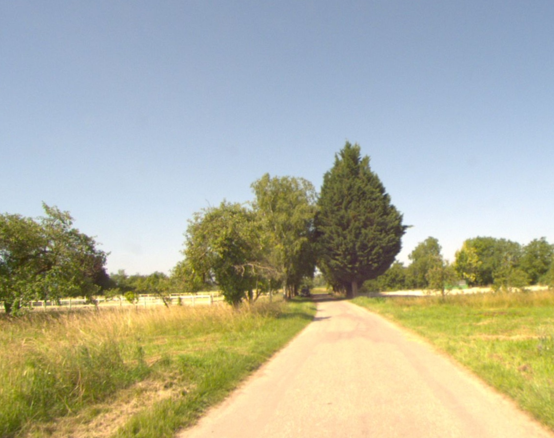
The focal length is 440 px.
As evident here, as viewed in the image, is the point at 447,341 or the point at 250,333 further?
the point at 250,333

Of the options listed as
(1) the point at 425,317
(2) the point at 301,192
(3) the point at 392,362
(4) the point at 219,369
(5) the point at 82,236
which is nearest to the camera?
(4) the point at 219,369

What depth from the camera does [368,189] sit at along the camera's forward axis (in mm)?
50980

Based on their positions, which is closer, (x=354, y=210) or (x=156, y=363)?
(x=156, y=363)

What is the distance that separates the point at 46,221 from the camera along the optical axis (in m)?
22.8

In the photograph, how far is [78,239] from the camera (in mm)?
23317

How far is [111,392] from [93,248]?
59.8 feet

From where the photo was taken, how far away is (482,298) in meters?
27.0

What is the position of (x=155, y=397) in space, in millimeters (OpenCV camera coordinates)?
(-1652, 2500, 6288)

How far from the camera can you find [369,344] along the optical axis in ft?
38.5

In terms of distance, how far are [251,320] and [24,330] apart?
34.4 ft

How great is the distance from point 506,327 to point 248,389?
10.6 meters

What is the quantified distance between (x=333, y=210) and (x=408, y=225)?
987 cm

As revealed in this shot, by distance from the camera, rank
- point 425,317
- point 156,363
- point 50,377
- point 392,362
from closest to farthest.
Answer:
point 50,377, point 392,362, point 156,363, point 425,317

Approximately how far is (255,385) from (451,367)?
3.75 meters

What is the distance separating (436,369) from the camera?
7665 mm

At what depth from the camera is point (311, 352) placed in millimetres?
11181

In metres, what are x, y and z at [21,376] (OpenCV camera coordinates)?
(-3.17, 2.03, 6.03)

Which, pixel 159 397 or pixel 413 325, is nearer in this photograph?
pixel 159 397

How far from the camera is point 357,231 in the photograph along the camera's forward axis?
4824 cm

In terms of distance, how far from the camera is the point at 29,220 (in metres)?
22.0

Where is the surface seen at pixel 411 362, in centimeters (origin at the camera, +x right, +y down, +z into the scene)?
(283, 295, 863)

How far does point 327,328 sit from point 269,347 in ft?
22.0
